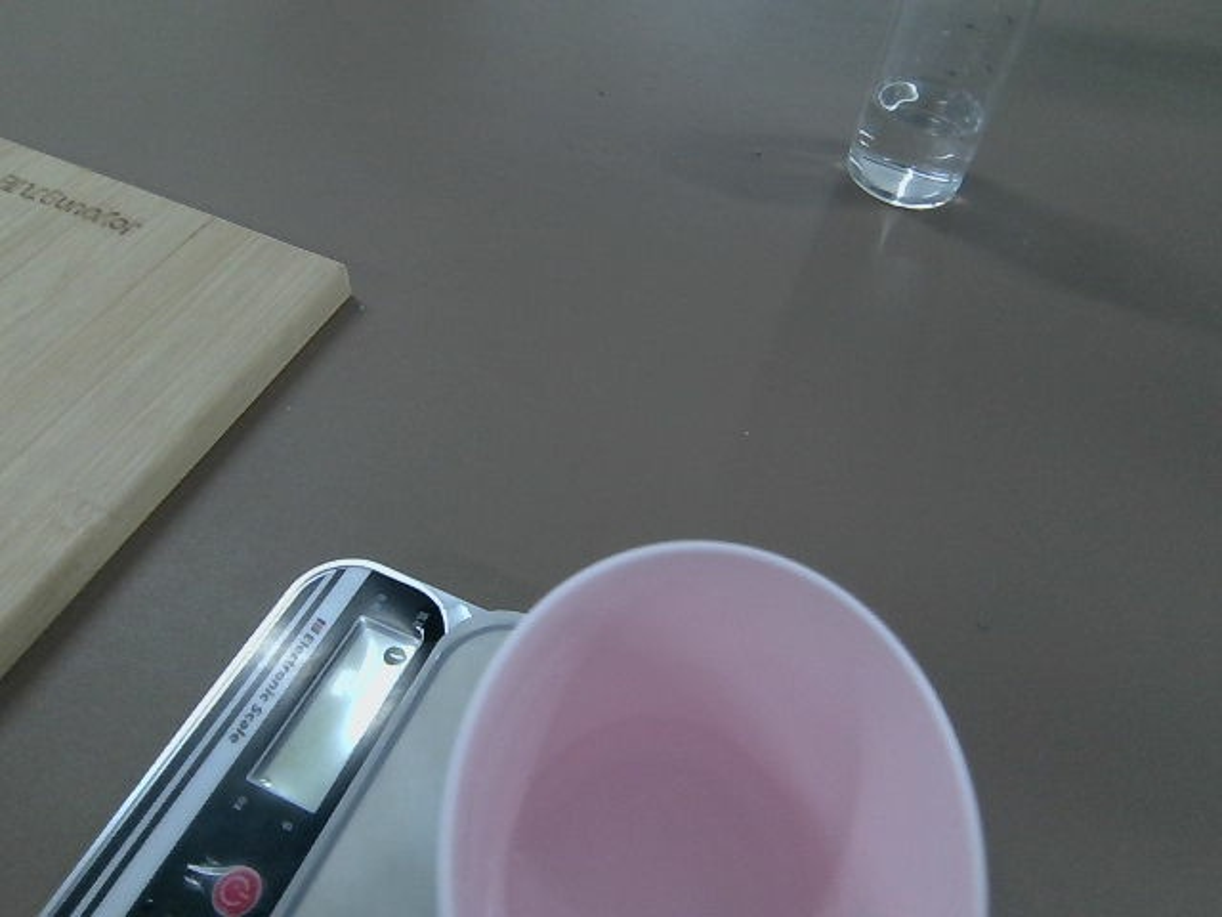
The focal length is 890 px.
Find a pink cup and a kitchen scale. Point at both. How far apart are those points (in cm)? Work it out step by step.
Pink cup: pixel (701, 736), depth ~ 17.2 cm
Kitchen scale: pixel (291, 801), depth ~ 23.0 cm
Gap in the image plane ~ 10.6 cm
Depth gap = 23.0 - 17.2 = 5.8 cm
Total distance = sqrt(gap in the image plane**2 + depth gap**2) = sqrt(10.6**2 + 5.8**2) = 12.1 cm
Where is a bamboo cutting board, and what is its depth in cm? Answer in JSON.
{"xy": [149, 314], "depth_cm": 33.6}
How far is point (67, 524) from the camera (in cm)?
27.9
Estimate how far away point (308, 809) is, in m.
0.229
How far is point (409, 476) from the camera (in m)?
0.322
